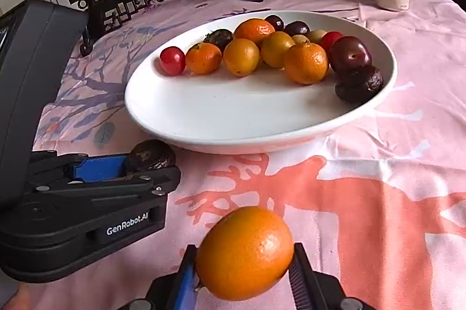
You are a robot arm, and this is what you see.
Give your best guess for how wide the smooth oval orange fruit at (244, 255) is.
=> roughly 3.9 cm
distance from the red tomato at (171, 57) to the smooth oval orange fruit at (244, 255)?
=> roughly 25.4 cm
What's the distance from my viewpoint to the smooth oval orange fruit at (244, 255)?
=> roughly 9.9 cm
